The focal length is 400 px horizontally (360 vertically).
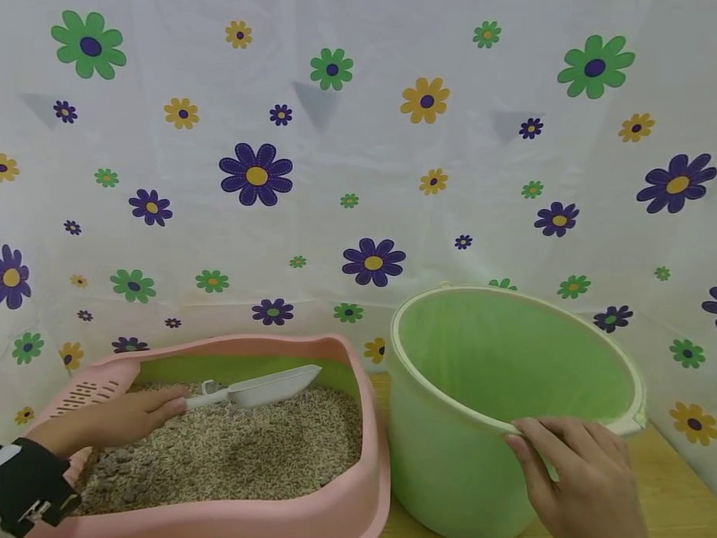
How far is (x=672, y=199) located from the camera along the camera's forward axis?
59.7 cm

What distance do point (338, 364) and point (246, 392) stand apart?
249 mm

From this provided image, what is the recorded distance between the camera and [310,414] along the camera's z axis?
654 mm

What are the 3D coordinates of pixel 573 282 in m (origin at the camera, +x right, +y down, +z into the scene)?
(0.349, 0.024, 0.681)

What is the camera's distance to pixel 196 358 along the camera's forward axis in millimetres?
648

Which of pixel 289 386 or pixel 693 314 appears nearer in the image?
pixel 289 386

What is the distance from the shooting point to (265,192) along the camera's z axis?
538 millimetres

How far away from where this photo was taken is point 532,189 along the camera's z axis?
22.93 inches

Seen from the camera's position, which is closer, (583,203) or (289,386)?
(289,386)

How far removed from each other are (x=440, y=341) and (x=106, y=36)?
592 millimetres

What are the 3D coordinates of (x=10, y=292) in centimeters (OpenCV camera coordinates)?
(-48.5, 3.7, 52.0)

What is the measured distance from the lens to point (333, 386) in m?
0.686

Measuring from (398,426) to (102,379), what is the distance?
1.453 feet

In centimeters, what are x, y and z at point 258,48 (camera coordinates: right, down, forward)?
(-11.3, -27.5, 44.0)

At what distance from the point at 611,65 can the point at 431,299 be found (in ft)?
1.226

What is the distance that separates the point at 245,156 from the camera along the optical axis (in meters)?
0.506

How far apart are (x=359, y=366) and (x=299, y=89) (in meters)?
0.411

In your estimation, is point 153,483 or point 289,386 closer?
point 289,386

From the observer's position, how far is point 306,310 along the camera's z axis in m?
0.690

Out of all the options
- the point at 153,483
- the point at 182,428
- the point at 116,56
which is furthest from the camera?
the point at 182,428

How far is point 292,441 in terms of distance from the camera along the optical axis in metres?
0.605

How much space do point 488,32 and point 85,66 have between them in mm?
460

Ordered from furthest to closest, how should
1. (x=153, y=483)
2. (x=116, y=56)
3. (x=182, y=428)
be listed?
(x=182, y=428), (x=153, y=483), (x=116, y=56)
